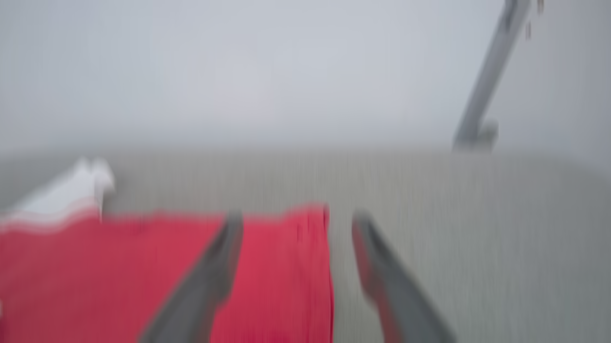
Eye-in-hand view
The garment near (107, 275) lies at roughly twenty-five centimetres from the camera.
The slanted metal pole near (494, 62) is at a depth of forty-eight centimetres.
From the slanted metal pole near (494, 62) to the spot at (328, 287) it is forty-nine centimetres.
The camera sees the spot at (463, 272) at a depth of twenty-four centimetres.
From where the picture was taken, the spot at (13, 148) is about sixty centimetres away.
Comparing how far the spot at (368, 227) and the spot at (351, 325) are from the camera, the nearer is the spot at (368, 227).
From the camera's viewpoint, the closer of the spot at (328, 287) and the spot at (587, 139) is the spot at (328, 287).
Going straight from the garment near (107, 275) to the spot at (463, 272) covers thirty-four centimetres.
